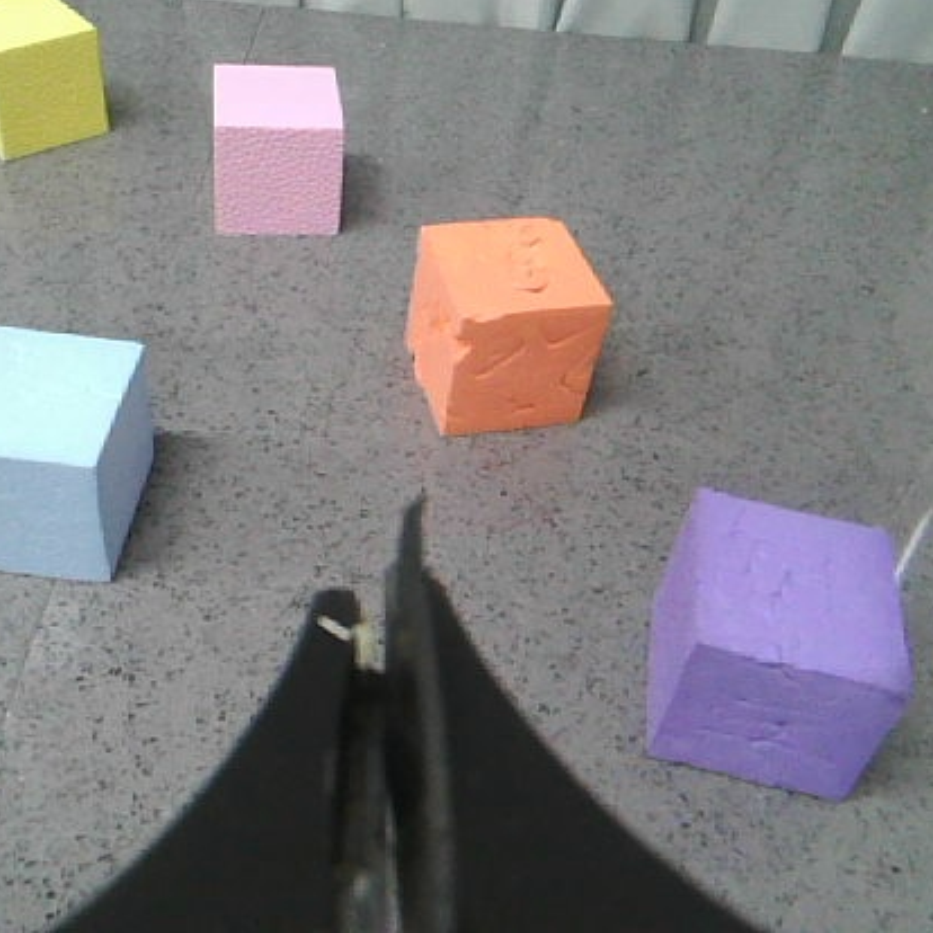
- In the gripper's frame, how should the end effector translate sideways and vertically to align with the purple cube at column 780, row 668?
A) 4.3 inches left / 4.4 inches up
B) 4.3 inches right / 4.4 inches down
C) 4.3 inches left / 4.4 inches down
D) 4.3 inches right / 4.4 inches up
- B
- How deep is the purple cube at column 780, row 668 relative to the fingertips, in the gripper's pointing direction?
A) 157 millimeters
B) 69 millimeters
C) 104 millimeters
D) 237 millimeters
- A
